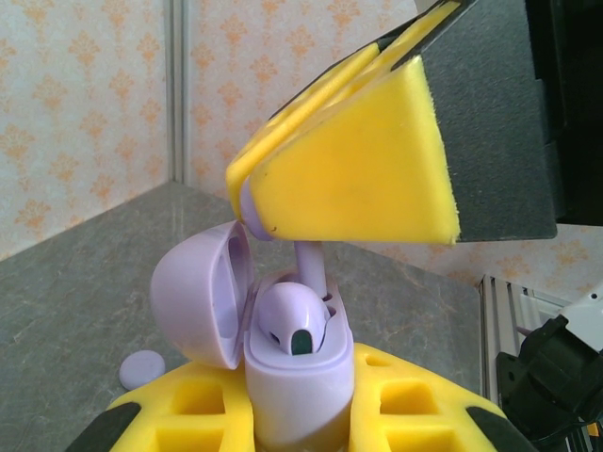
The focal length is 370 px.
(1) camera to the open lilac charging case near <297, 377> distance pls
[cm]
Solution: 5.8 cm.
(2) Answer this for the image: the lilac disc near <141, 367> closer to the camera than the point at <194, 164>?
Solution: Yes
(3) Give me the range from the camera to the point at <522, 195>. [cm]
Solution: 7.6 cm, roughly.
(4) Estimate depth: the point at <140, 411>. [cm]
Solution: Close to 5.9 cm.
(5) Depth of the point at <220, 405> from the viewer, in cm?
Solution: Roughly 6.7 cm from the viewpoint.
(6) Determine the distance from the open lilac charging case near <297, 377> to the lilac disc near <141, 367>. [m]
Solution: Close to 0.424 m.
